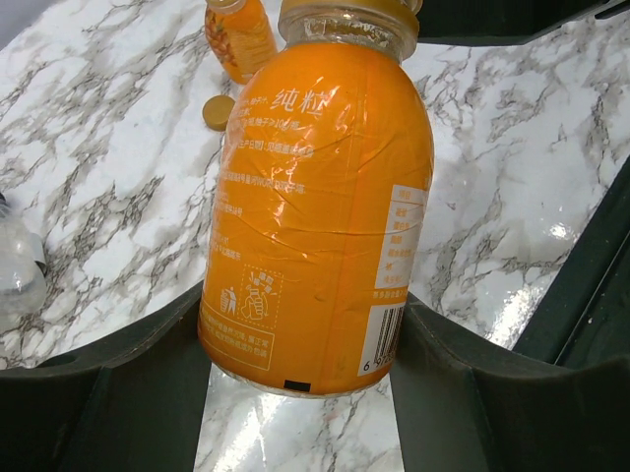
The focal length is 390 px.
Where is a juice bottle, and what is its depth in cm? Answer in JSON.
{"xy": [315, 215], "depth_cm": 9.0}
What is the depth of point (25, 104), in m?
0.471
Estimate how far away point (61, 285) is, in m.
0.389
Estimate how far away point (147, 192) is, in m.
0.411
